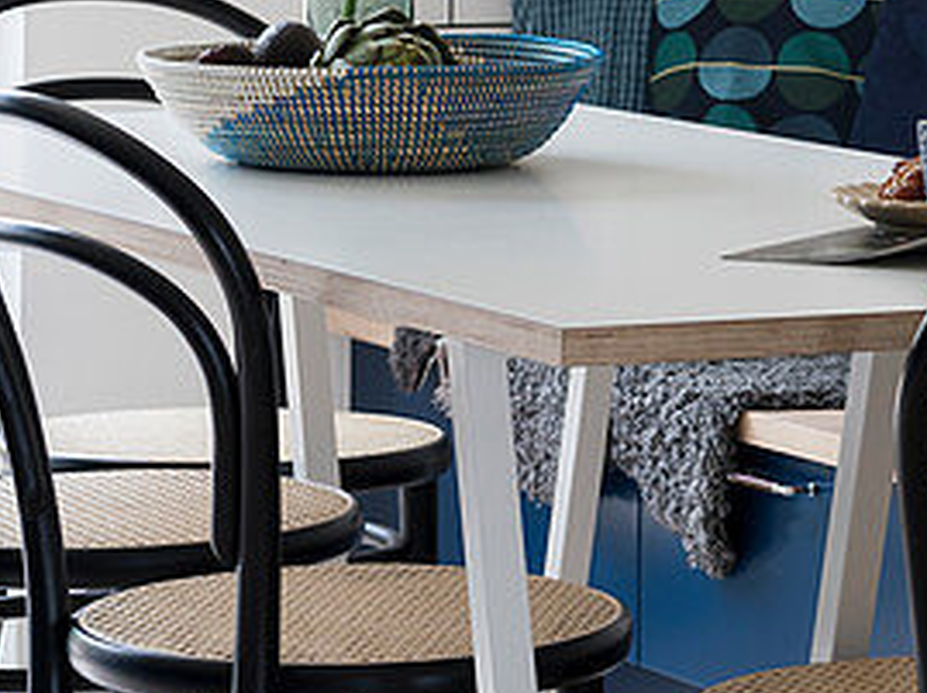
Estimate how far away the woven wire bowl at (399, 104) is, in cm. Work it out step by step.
Edge pixels: (152, 95), (599, 66)
True size: about 38.4 cm
Size in the image = sqrt((599 - 152)^2 + (95 - 66)^2) = 448 px
Focal length: about 4120 px
Depth = focal length * true size / size in the image = 4120 * 38.4 / 448 = 353.1 cm
